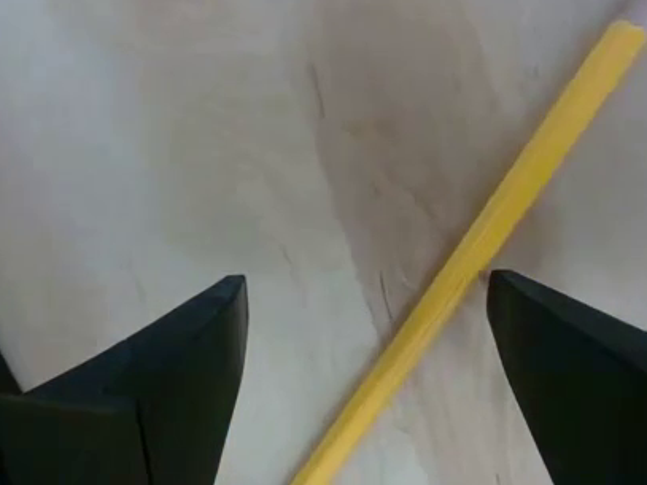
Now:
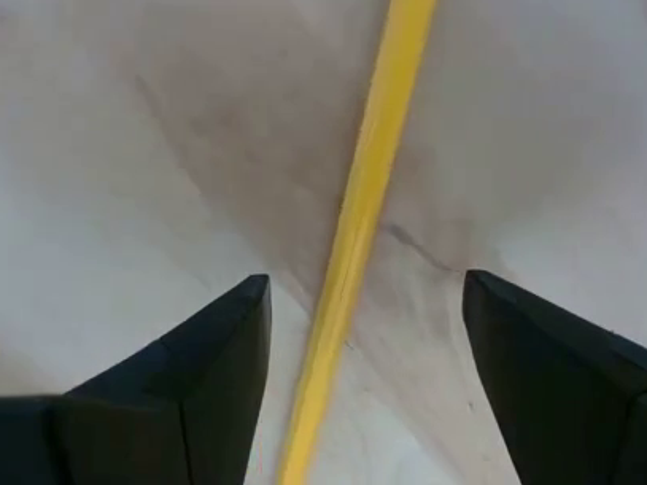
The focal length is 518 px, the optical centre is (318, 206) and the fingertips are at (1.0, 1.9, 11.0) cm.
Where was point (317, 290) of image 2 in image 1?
[399, 317]
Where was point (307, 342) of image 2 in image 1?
[369, 369]
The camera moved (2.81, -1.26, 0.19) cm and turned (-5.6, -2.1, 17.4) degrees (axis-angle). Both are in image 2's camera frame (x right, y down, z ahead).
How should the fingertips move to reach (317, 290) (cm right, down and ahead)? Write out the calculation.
In image 1: (399, 317)
Lens distortion: small
Without the rotation = (399, 317) rotated by (5.6, 2.1, -17.4) degrees = (439, 235)
Parallax in x = 439 − 317 = 122 px
Pixels from centre = 439 − 318 = 121 px
Depth = (focal length × move right − pixels from centre × move ahead) ÷ parallax = (518 × 2.81 − 121 × 0.19) ÷ 122 = (1455.58 − 22.99) ÷ 122 = 1432.59 ÷ 122 = 11.7 cm
Right of the camera = (x − centre x) × depth ÷ focal length = (317 − 318) × 11.7 ÷ 518 = 0.0 cm
Down from the camera = (y − centre y) × depth ÷ focal length = (290 − 206) × 11.7 ÷ 518 = 1.9 cm
From the fingertips = (right, down, depth) − fingertips = (0.0, 1.9, 11.7) − (1.0, 1.9, 11.0) = (-1.0, 0.0, 0.7) cm
Is that point where the fingertips would close? maybe
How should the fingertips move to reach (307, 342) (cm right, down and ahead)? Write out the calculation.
In image 1: (369, 369)
Lens distortion: small
Without the rotation = (369, 369) rotated by (5.6, 2.1, -17.4) degrees = (425, 291)
Parallax in x = 425 − 307 = 118 px
Pixels from centre = 425 − 318 = 107 px
Depth = (focal length × move right − pixels from centre × move ahead) ÷ parallax = (518 × 2.81 − 107 × 0.19) ÷ 118 = (1455.58 − 20.33) ÷ 118 = 1435.25 ÷ 118 = 12.2 cm
Right of the camera = (x − centre x) × depth ÷ focal length = (307 − 318) × 12.2 ÷ 518 = -0.3 cm
Down from the camera = (y − centre y) × depth ÷ focal length = (342 − 206) × 12.2 ÷ 518 = 3.2 cm
From the fingertips = (right, down, depth) − fingertips = (-0.3, 3.2, 12.2) − (1.0, 1.9, 11.0) = (-1.3, 1.3, 1.2) cm
Is that point where the fingertips would close? maybe
